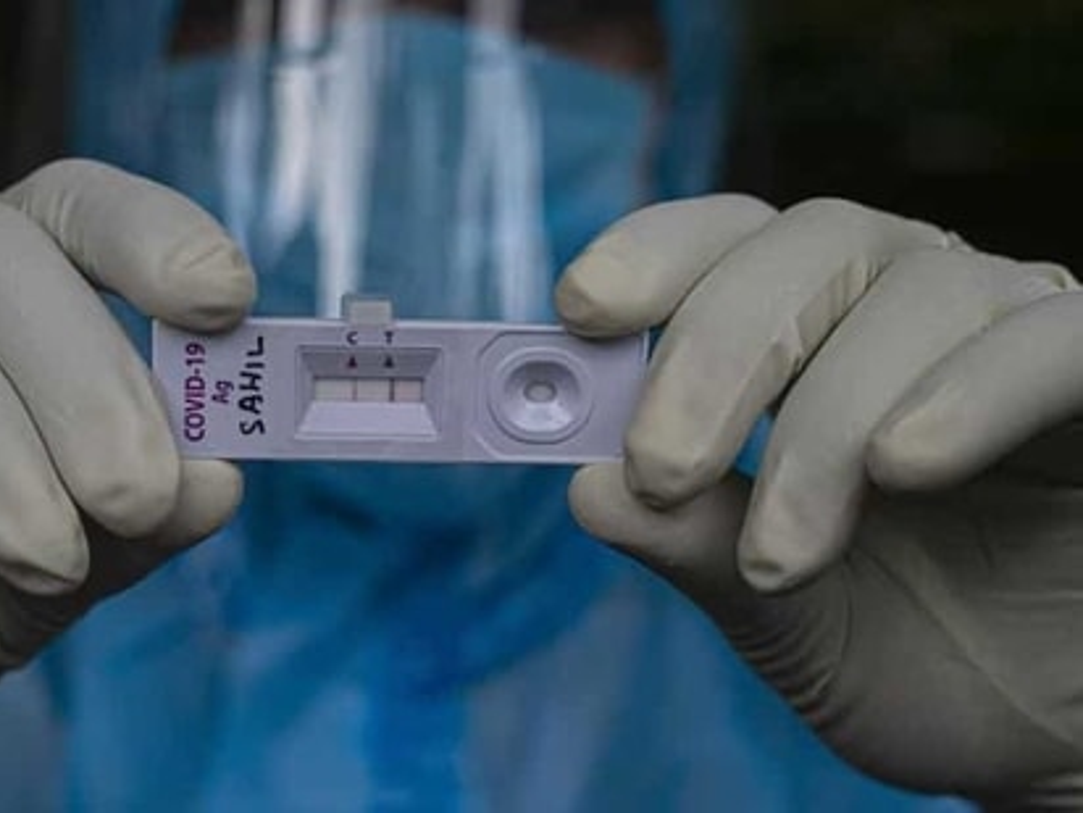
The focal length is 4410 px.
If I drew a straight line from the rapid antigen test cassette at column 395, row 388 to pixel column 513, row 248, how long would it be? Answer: 250 mm
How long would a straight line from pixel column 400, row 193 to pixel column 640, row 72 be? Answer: 65 mm
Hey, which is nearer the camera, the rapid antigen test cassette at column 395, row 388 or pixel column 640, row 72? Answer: The rapid antigen test cassette at column 395, row 388
